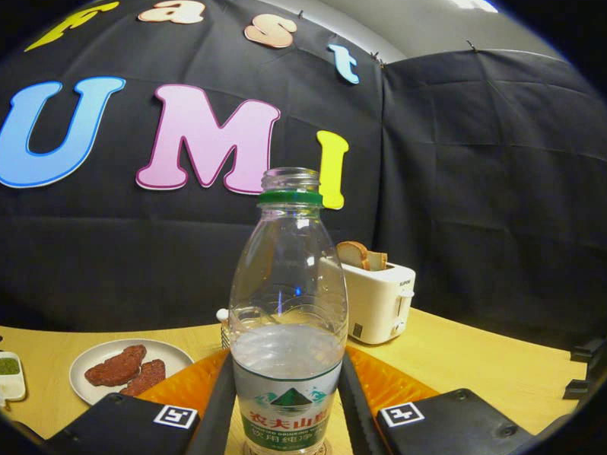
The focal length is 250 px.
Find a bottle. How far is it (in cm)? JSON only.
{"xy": [289, 322], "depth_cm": 10.3}
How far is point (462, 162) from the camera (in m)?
0.799
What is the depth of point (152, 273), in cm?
46.8
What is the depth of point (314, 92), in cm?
71.1
